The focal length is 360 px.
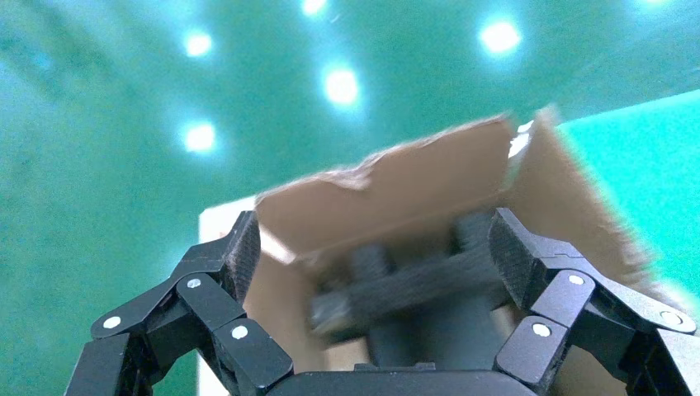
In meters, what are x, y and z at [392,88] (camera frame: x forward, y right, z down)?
(0.457, 0.053, -0.145)

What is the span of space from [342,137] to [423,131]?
9.9cm

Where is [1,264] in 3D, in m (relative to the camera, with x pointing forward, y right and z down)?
(0.474, -0.464, 0.082)

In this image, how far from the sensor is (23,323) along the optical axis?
17.18 inches

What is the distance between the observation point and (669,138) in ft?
1.223

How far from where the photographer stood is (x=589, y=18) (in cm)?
43.6

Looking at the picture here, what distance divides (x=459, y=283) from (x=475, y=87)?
0.240 metres

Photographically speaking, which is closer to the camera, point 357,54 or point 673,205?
point 673,205

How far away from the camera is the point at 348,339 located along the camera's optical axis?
0.365 m

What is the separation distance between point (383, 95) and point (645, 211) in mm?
308

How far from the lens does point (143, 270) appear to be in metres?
0.435

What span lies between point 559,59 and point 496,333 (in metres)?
0.328

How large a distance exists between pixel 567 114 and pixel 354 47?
0.279 m

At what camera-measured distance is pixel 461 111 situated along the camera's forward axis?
16.88 inches

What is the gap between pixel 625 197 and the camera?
361mm

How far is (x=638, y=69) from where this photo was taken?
0.405 m

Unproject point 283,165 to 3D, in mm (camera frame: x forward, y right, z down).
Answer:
(451, -84, -47)

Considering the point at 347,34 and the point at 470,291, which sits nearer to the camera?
the point at 470,291

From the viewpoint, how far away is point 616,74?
407 mm

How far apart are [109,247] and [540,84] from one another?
56.9cm
